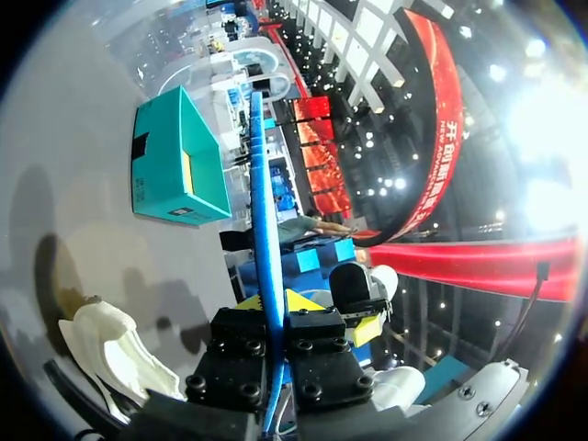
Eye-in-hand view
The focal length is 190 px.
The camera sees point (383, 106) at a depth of 460.4 cm.
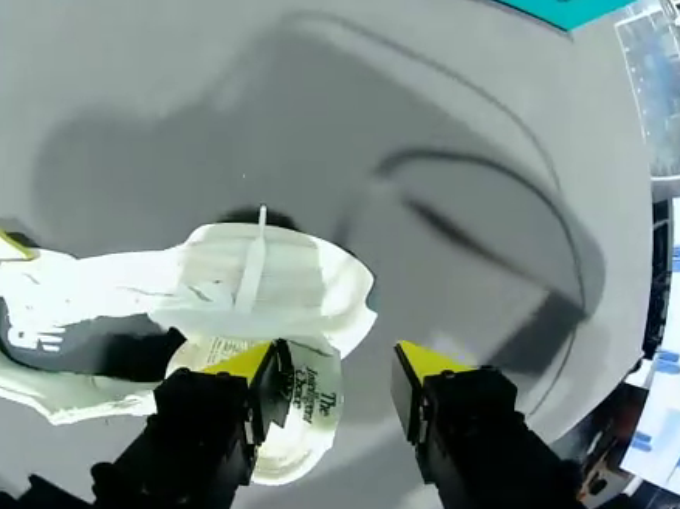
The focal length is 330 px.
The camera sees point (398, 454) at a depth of 27.6 cm.
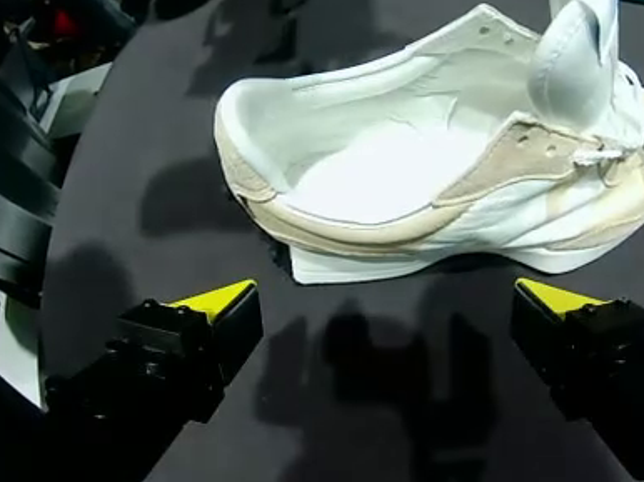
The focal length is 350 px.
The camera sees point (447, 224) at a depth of 13.1 cm.
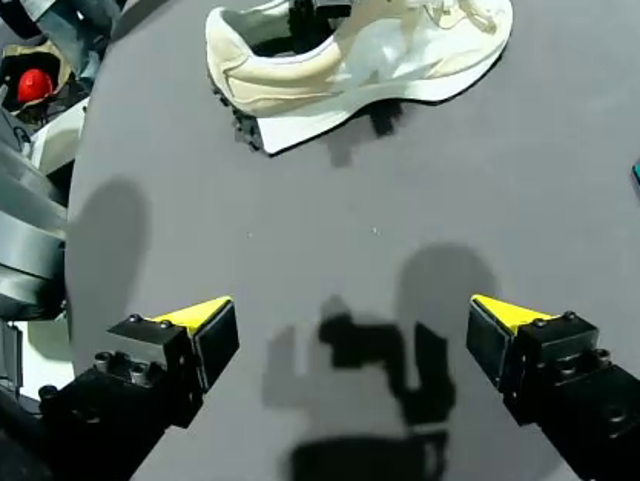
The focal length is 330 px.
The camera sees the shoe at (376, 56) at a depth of 20.4 cm.
